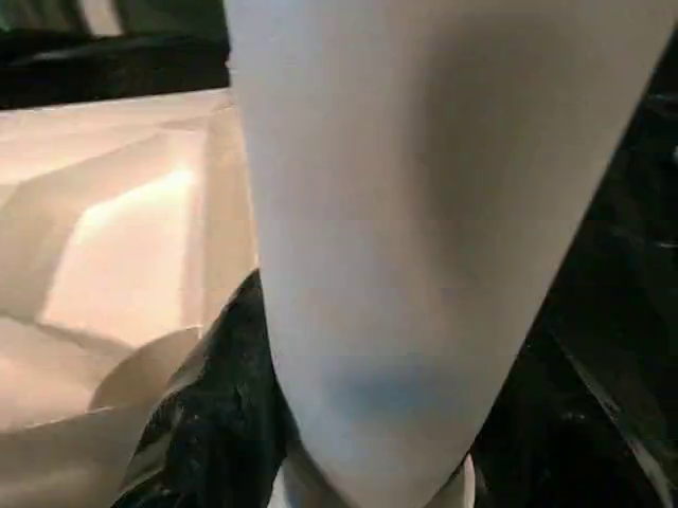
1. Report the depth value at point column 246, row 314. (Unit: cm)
7.8 cm
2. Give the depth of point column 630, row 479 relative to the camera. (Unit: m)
0.055 m
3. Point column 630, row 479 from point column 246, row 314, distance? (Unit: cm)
6.3 cm
